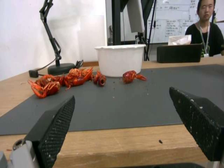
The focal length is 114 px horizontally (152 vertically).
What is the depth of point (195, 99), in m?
0.090
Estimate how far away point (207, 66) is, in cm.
53.5
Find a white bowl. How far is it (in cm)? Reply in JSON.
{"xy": [120, 59], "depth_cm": 42.8}
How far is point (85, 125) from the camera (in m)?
0.206
